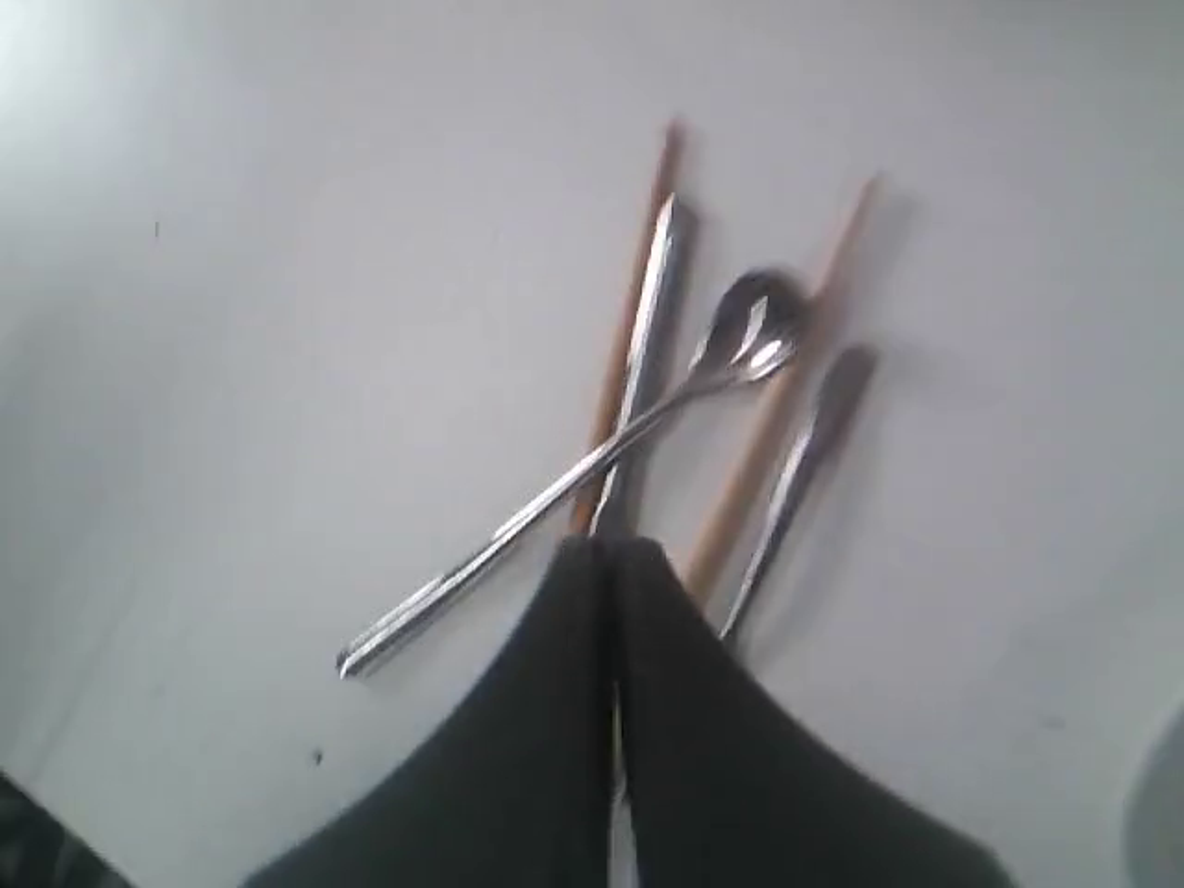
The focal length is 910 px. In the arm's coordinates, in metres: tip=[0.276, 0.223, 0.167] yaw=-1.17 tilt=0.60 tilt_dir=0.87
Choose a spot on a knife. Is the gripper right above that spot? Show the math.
Knife: at (646, 315)
Going straight down, the gripper lands at: (738, 606)
Gap right in the picture: about -0.027 m
Gap up in the picture: about 0.090 m
Picture right, in the arm's axes = (cos(yaw), sin(yaw)) = (cos(-1.17), sin(-1.17)) = (0.390, -0.921)
Picture up, in the arm's axes = (-sin(yaw), cos(yaw)) = (0.921, 0.390)
Move = gap right * picture right + gap up * picture up = -0.027 * (0.390, -0.921) + 0.090 * (0.921, 0.390) = (0.072, 0.060) m
New position = tip + move = (0.276, 0.223) + (0.072, 0.060) = (0.348, 0.283) m
Distance to move = sqrt(0.072^2 + 0.060^2) = 0.094 m
Lined up (within 0.02 m)? 0.094 >= 0.02, so no
